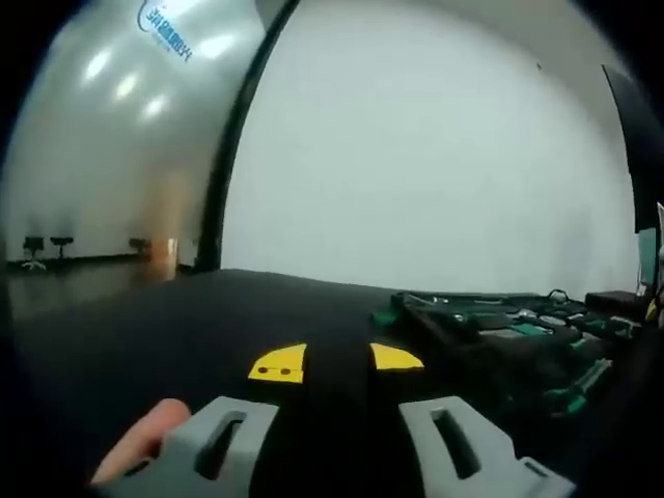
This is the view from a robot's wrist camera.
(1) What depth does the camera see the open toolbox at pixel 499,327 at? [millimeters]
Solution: 207 mm
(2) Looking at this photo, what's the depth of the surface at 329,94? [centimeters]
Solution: 62 cm
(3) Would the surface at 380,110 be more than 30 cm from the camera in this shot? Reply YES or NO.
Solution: YES
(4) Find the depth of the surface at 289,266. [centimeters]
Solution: 64 cm
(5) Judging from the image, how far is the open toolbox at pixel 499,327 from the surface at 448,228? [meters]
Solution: 0.48 m
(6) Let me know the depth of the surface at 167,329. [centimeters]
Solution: 16 cm
